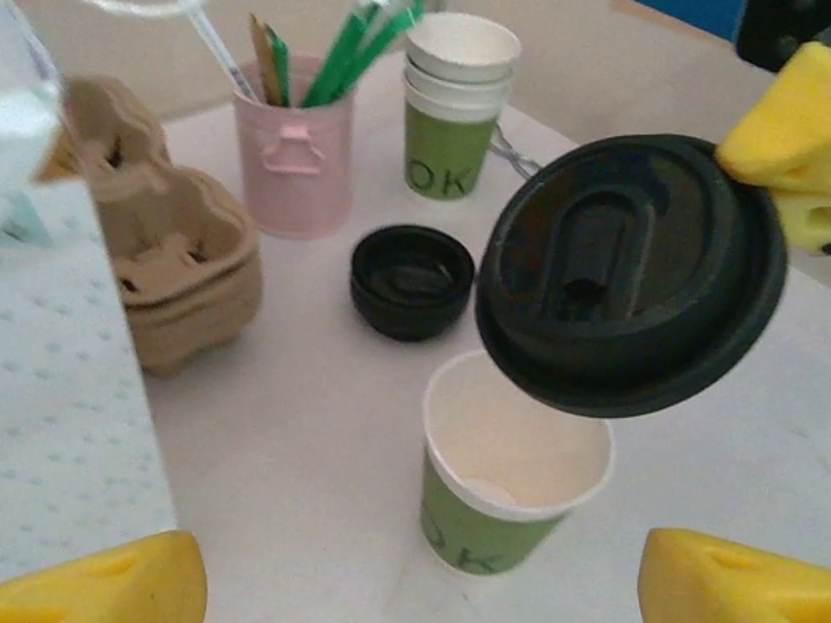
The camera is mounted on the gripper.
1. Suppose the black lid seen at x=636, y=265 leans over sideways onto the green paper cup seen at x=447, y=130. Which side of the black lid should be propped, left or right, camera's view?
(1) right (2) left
2
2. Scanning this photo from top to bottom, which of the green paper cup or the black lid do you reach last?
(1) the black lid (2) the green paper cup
1
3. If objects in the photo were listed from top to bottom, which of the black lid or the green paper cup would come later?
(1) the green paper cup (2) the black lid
2
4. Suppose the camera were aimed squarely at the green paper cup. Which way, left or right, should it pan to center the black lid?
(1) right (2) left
1
